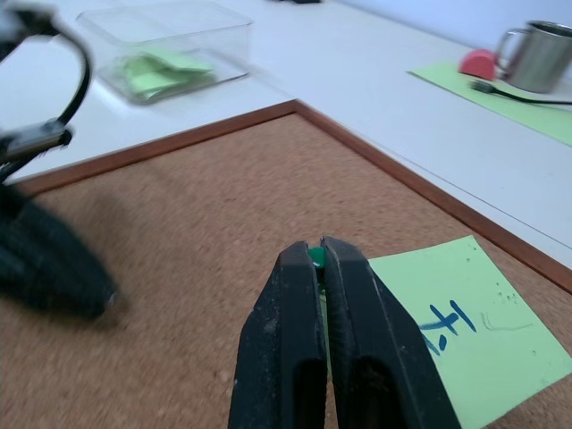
**Verify: point (x=534, y=95) has smaller depth from the camera than the green note at pixel (x=456, y=326). Yes or no?**
no

**how far away is point (x=484, y=96) from the camera in this shot
In inches, please. Reply in plain English.**
Measured from the camera, point (x=484, y=96) is 16.6 inches away.

**Where along the depth axis is point (x=432, y=291), counting from the camera, in inches? Reply in plain English.**
From the viewpoint of this photo, point (x=432, y=291) is 7.4 inches away.

**Range to point (x=334, y=82), in inches? Reply in plain English.**
The range from the camera to point (x=334, y=82) is 15.9 inches.

**how far away is point (x=161, y=145) from the camera in this shot
In inches, please. Reply in plain English.**
Measured from the camera, point (x=161, y=145) is 10.2 inches away.

**Answer this for the image: point (x=189, y=113) closer to the camera than point (x=538, y=218)? Yes or no?**
no

